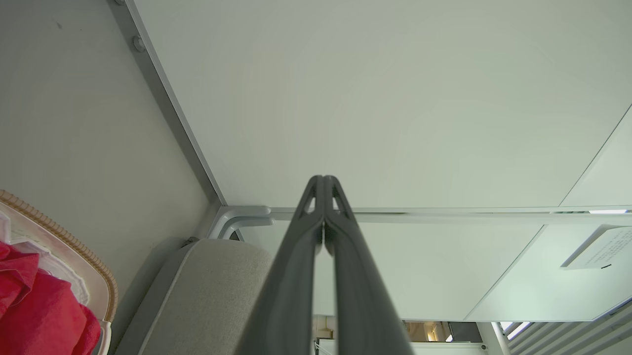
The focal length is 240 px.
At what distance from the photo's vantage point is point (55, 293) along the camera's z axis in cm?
32.6

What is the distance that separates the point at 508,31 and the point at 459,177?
39.8 centimetres

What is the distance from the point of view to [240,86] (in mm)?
612

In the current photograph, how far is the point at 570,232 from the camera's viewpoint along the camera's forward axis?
0.833 metres

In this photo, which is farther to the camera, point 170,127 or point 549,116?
point 170,127

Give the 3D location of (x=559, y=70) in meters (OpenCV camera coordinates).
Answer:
(0.575, -0.278, 0.531)

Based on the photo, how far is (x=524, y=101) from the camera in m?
0.583

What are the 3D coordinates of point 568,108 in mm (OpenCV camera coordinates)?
(651, -205, 583)

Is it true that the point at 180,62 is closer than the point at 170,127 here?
Yes

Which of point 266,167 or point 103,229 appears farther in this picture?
point 266,167

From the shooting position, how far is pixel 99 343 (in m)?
0.375

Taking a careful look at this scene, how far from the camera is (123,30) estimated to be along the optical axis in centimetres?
58.6

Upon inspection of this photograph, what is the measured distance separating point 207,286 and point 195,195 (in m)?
0.379

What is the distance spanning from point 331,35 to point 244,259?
62.6 centimetres

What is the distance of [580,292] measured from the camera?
1.065 metres

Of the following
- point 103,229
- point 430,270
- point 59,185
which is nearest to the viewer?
point 59,185

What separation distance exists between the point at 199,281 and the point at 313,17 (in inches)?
27.61

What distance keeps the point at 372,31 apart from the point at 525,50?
35.0 centimetres

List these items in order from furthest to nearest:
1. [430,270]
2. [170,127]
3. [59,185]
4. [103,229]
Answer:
[430,270]
[170,127]
[103,229]
[59,185]

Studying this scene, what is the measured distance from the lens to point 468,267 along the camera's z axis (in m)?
1.036

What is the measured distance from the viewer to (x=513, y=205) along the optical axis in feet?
2.620

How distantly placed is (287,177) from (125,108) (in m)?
0.470

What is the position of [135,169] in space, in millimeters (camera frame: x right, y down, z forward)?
(-477, -47, 616)
